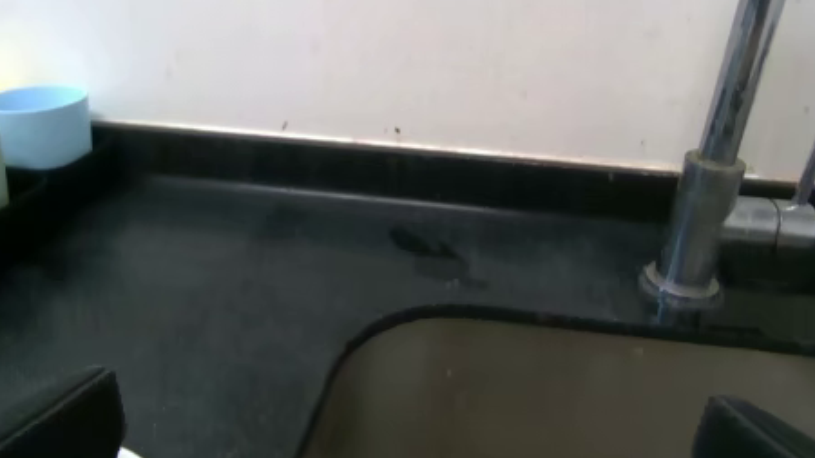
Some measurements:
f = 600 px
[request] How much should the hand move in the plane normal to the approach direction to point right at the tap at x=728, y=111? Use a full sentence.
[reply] To line the gripper up with the tap at x=728, y=111 in its own frame, it should move 18.9 cm to the right and 4.3 cm down.
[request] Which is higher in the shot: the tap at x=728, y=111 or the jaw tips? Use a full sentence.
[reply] The tap at x=728, y=111 is higher in the shot.
